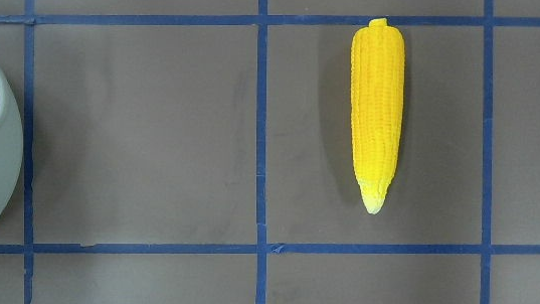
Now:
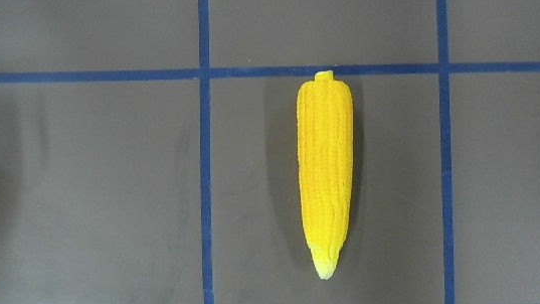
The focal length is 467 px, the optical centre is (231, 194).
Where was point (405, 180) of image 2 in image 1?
[449, 125]
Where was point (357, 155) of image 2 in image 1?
[404, 100]
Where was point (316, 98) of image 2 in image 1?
[372, 42]
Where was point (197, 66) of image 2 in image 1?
[256, 13]
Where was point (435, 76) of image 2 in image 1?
[481, 28]
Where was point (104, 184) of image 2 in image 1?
[165, 122]
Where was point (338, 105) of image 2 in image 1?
[392, 48]
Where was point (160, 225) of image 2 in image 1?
[218, 162]
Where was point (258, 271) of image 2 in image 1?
[309, 207]
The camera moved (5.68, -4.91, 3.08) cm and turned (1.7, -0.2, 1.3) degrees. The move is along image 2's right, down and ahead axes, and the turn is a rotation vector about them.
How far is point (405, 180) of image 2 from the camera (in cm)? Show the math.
In image 1: (449, 125)
Lens distortion: small
Corrected for the turn = (449, 125) rotated by (-1.7, 0.2, -1.3) degrees = (449, 134)
Disparity in y = 134 - 180 = -46 px
Pixels from centre = 134 - 194 = -60 px
Depth = (focal length * move down - pixels from centre * move ahead) / disparity = (467 * (-4.91) - (-60) * 3.08) / (-46) = (-2292.97 - (-184.8)) / (-46) = -2108.17 / (-46) = 45.8 cm
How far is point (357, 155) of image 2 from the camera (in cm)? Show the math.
In image 1: (404, 100)
Lens distortion: small
Corrected for the turn = (404, 100) rotated by (-1.7, 0.2, -1.3) degrees = (403, 110)
Disparity in x = 403 - 357 = 46 px
Pixels from centre = 403 - 231 = 172 px
Depth = (focal length * move right - pixels from centre * move ahead) / disparity = (467 * 5.68 - 172 * 3.08) / 46 = (2652.56 - 529.76) / 46 = 2122.8 / 46 = 46.1 cm
